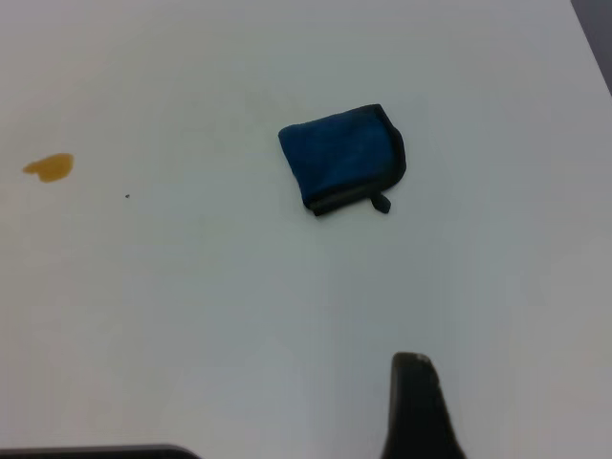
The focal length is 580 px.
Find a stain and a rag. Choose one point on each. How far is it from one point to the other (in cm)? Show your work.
Stain: pixel (50, 167), depth ≈ 60.5 cm
Rag: pixel (343, 159), depth ≈ 57.0 cm
Offset across the image ≈ 30.1 cm
Depth offset = 60.5 - 57.0 = 3.5 cm
Straight-line distance = sqrt(offset across the image^2 + depth offset^2) = sqrt(30.1^2 + 3.5^2) = 30.3 cm
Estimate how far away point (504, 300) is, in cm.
50.2
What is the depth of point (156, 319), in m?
0.509
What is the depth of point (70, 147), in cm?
61.8
